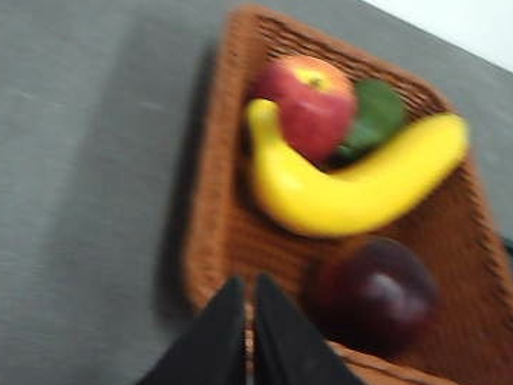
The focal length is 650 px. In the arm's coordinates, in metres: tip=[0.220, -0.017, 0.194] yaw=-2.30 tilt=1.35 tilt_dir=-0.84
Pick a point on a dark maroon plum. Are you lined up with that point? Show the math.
Dark maroon plum: pixel (376, 293)
Where the gripper would land if lowered straight down: below the picture
Gap right in the picture ≈ 0.119 m
Gap up in the picture ≈ 0.134 m
Picture right, in the arm's axes = (cos(yaw), sin(yaw)) = (cos(-2.30), sin(-2.30)) = (-0.666, -0.746)
Picture up, in the arm's axes = (-sin(yaw), cos(yaw)) = (0.746, -0.666)
Move = gap right × picture right + gap up × picture up = 0.119 × (-0.666, -0.746) + 0.134 × (0.746, -0.666) = (0.021, -0.178) m
Goal = tip + move = (0.220, -0.017) + (0.021, -0.178) = (0.241, -0.195) m
Distance to move = √(0.021² + (-0.178)²) = 0.179 m
Lined up (within 0.02 m)? 0.179 ≥ 0.02, so no
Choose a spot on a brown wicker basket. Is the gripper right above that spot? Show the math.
Brown wicker basket: pixel (212, 225)
Where the gripper would land if lowered straight down: below the picture
Gap right in the picture ≈ 0.029 m
Gap up in the picture ≈ 0.136 m
Picture right, in the arm's axes = (cos(yaw), sin(yaw)) = (cos(-2.30), sin(-2.30)) = (-0.666, -0.746)
Picture up, in the arm's axes = (-sin(yaw), cos(yaw)) = (0.746, -0.666)
Move = gap right × picture right + gap up × picture up = 0.029 × (-0.666, -0.746) + 0.136 × (0.746, -0.666) = (0.082, -0.112) m
Goal = tip + move = (0.220, -0.017) + (0.082, -0.112) = (0.302, -0.129) m
Distance to move = √(0.082² + (-0.112)²) = 0.139 m
Lined up (within 0.02 m)? 0.139 ≥ 0.02, so no
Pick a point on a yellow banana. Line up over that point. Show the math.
Yellow banana: pixel (355, 191)
Where the gripper would land if lowered straight down: below the picture
Gap right in the picture ≈ 0.119 m
Gap up in the picture ≈ 0.214 m
Picture right, in the arm's axes = (cos(yaw), sin(yaw)) = (cos(-2.30), sin(-2.30)) = (-0.666, -0.746)
Picture up, in the arm's axes = (-sin(yaw), cos(yaw)) = (0.746, -0.666)
Move = gap right × picture right + gap up × picture up = 0.119 × (-0.666, -0.746) + 0.214 × (0.746, -0.666) = (0.080, -0.231) m
Goal = tip + move = (0.220, -0.017) + (0.080, -0.231) = (0.300, -0.248) m
Distance to move = √(0.080² + (-0.231)²) = 0.244 m
Already lined up (within 0.02 m)? 0.244 ≥ 0.02, so no
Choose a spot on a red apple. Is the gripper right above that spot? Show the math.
Red apple: pixel (307, 100)
Where the gripper would land if lowered straight down: below the picture
Gap right in the picture ≈ 0.079 m
Gap up in the picture ≈ 0.253 m
Picture right, in the arm's axes = (cos(yaw), sin(yaw)) = (cos(-2.30), sin(-2.30)) = (-0.666, -0.746)
Picture up, in the arm's axes = (-sin(yaw), cos(yaw)) = (0.746, -0.666)
Move = gap right × picture right + gap up × picture up = 0.079 × (-0.666, -0.746) + 0.253 × (0.746, -0.666) = (0.136, -0.227) m
Goal = tip + move = (0.220, -0.017) + (0.136, -0.227) = (0.356, -0.244) m
Distance to move = √(0.136² + (-0.227)²) = 0.265 m
Lined up (within 0.02 m)? 0.265 ≥ 0.02, so no
